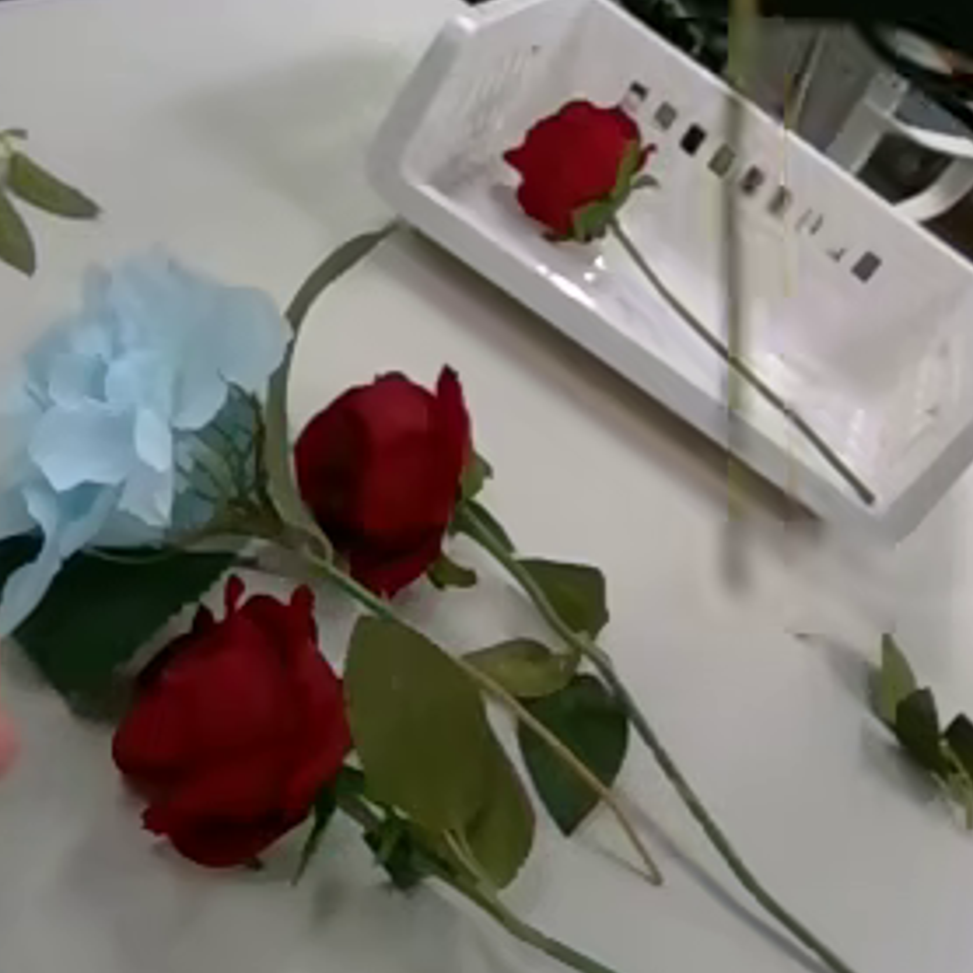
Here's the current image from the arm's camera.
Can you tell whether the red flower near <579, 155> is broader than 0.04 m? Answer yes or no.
Yes
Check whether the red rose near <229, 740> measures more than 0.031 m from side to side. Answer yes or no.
Yes
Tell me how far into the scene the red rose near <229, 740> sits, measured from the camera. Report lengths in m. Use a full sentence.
The depth of the red rose near <229, 740> is 0.397 m.
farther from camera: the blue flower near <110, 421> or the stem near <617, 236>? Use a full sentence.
As for the blue flower near <110, 421> and the stem near <617, 236>, the farther away is the stem.
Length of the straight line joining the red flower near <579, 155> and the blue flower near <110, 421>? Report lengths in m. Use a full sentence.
The red flower near <579, 155> and the blue flower near <110, 421> sit about 0.491 m from each other.
